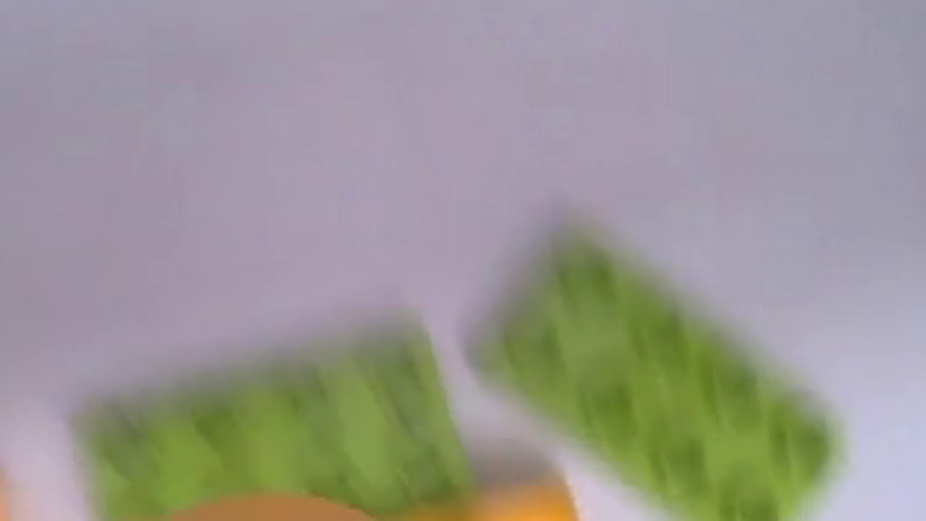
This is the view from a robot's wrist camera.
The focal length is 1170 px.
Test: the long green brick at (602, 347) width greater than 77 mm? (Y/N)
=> N
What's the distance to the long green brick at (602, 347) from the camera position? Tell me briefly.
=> About 209 mm.
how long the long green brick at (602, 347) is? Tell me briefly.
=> Around 65 mm long.
